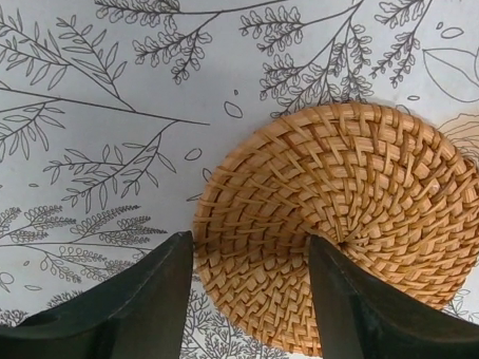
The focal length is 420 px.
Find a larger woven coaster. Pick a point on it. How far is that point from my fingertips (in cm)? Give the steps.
Where the fingertips would meet: at (250, 245), depth ≈ 14.9 cm
Larger woven coaster: at (366, 177), depth ≈ 14.0 cm
Forward = object depth - fingertip depth = 14.0 - 14.9 = -0.9 cm
Right of the fingertips ≈ 3.9 cm
Down from the fingertips ≈ -2.4 cm
Straight-line distance = √(forward² + right² + down²) = √((-0.9)² + 3.9² + (-2.4)²) = 4.7 cm
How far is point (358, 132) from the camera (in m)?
0.13
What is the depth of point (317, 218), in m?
0.15
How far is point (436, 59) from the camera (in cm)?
12.9
